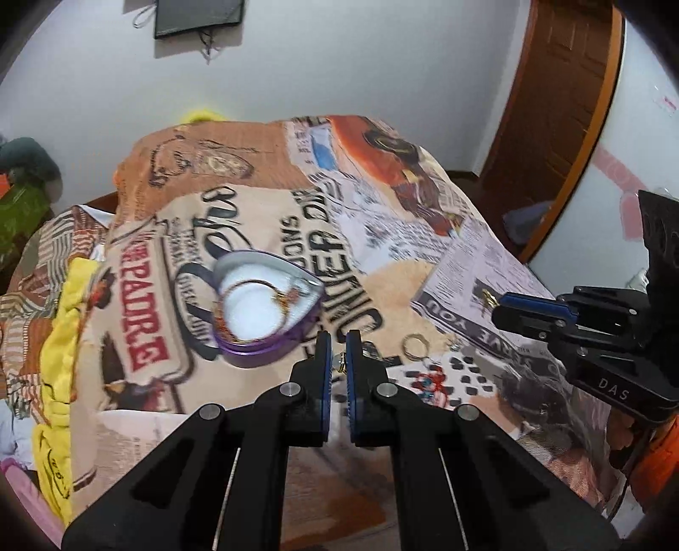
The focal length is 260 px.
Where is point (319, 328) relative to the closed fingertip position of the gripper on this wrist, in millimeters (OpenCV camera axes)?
(-18, 14, 95)

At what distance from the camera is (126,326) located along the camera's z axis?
16.5 centimetres

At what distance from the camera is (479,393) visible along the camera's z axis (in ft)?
0.527

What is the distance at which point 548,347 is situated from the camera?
0.355 feet

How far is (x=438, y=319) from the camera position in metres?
0.219

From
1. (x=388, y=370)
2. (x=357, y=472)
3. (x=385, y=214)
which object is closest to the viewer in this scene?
(x=357, y=472)

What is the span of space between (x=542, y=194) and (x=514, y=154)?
388 millimetres

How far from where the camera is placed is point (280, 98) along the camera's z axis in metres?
1.077

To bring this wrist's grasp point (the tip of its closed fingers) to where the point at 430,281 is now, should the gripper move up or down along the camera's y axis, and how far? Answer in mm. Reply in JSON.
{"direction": "up", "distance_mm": 27}

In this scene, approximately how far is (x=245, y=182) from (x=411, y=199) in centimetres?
34.1

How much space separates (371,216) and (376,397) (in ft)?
1.006

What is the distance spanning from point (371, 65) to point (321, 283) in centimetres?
144.1

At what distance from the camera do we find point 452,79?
4.169ft

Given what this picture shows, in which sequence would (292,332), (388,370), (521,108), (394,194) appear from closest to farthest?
(388,370) → (292,332) → (394,194) → (521,108)

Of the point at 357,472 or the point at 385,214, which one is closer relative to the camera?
the point at 357,472

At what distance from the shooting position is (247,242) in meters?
0.269

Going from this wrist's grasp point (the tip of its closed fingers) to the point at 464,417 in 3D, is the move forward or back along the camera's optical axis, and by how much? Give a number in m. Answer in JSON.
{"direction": "back", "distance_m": 0.068}

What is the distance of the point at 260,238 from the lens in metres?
0.277

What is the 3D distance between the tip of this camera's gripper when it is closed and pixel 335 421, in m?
0.056

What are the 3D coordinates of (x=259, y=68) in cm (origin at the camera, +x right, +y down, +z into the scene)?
(-38.4, -97.3, 91.2)

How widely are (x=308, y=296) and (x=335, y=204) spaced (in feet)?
0.627

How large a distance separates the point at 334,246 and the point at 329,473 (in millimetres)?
230

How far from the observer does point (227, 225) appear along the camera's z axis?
280 mm

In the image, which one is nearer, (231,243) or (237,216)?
(231,243)

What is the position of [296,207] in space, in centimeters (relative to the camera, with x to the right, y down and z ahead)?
(-5.5, -8.2, 31.5)

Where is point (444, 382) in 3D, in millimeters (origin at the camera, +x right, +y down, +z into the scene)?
(76, 80, 168)

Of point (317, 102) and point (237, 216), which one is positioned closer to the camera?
point (237, 216)
